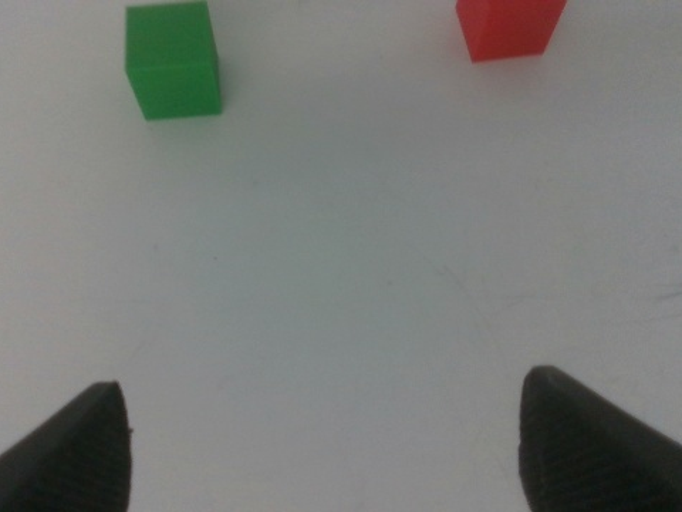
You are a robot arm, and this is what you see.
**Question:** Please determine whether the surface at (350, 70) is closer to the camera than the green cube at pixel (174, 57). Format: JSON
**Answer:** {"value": false}

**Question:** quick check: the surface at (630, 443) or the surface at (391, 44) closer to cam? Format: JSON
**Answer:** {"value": "surface at (630, 443)"}

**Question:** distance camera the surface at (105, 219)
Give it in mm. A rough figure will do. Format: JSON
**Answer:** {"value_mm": 395}

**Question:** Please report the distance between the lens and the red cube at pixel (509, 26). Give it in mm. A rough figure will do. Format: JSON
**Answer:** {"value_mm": 418}

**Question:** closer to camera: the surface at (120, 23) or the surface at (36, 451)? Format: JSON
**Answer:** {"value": "surface at (36, 451)"}

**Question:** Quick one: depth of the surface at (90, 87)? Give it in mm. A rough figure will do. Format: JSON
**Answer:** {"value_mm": 439}

